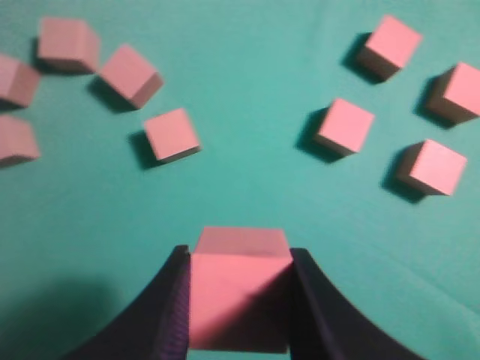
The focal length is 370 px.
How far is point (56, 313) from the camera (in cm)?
27.6
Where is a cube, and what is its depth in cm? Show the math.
Position in the image: (430, 168)
Edges: (421, 190), (442, 145)
Size in pixels = sqrt((442 - 421)^2 + (190 - 145)^2) = 50 px
Actual size: about 3.7 cm
Distance = focal length * actual size / size in pixels = 370 * 3.7 / 50 = 27.4 cm
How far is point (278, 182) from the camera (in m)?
0.28
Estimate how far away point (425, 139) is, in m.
0.26
